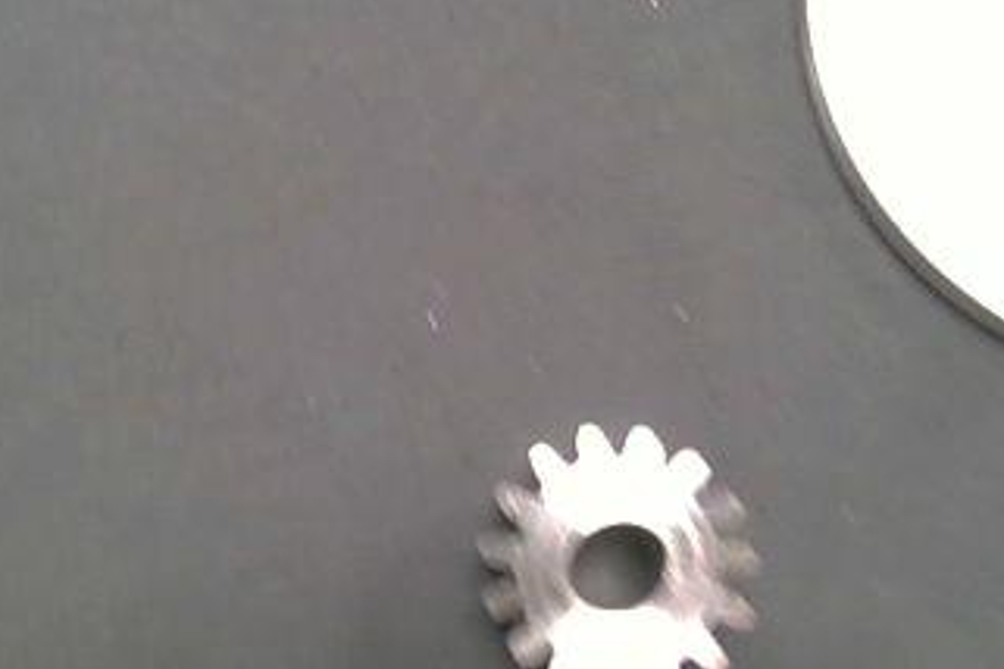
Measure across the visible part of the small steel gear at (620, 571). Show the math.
True size ≈ 4.1 cm
Opposite edges: (544, 667), (706, 464)
Size in pixels = √((706 − 544)² + (667 − 464)²) = 260 px
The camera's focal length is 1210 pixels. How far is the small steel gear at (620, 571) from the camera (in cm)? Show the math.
Distance from the camera = focal length × true size / size in pixels = 1210 × 4.1 / 260 = 19.1 cm
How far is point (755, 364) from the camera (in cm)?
20.4
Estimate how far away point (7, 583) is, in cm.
20.6
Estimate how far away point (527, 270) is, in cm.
20.8
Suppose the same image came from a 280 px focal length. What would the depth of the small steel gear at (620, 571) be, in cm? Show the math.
Distance from the camera = focal length × true size / size in pixels = 280 × 4.1 / 260 = 4.4 cm
